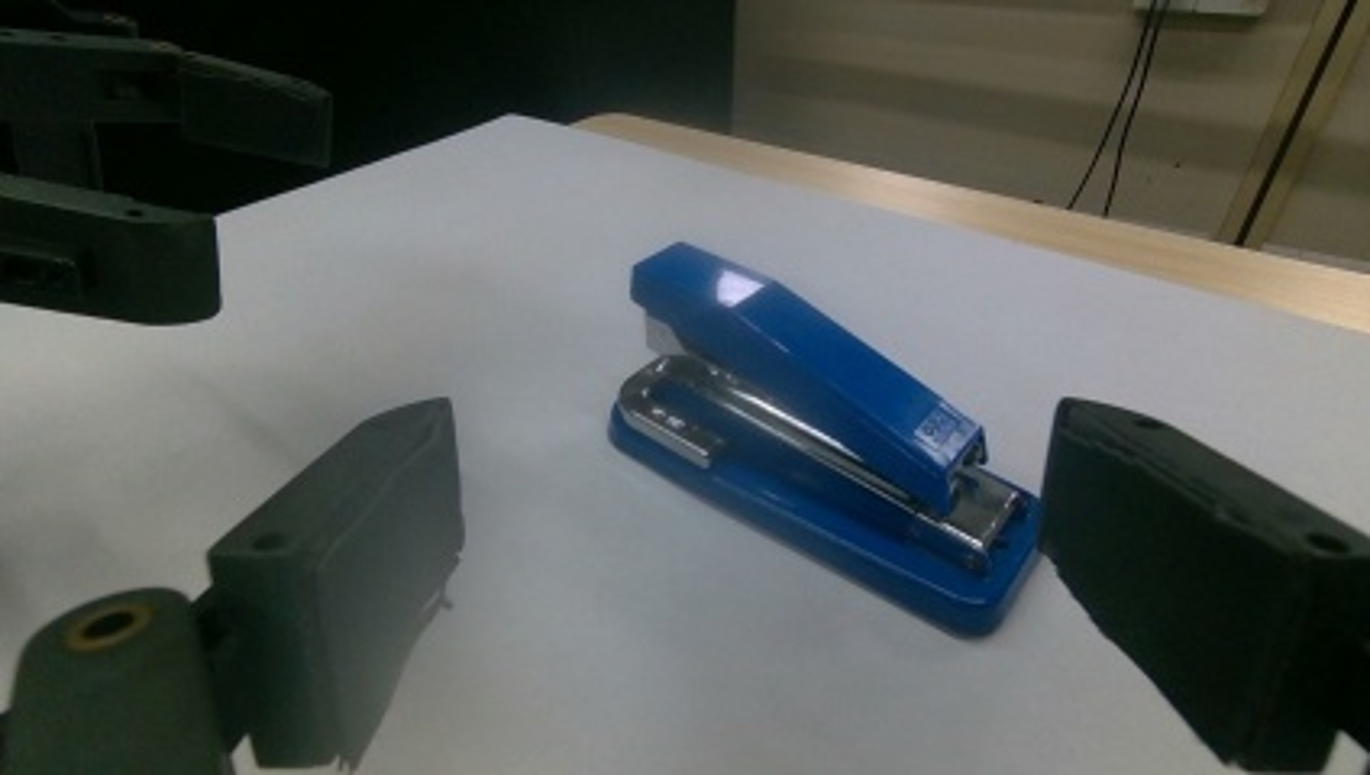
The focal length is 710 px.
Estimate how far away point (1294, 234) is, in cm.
113.0
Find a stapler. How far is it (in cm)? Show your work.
Location: (773, 414)
Edges: (648, 338), (1035, 553)
Span in the image = sqrt((1035 - 648)**2 + (553 - 338)**2) = 443 px
True span ~ 12.8 cm
Depth = focal length * true span / span in the image = 710 * 12.8 / 443 = 20.5 cm
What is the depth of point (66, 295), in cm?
13.0
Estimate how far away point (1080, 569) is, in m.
0.083
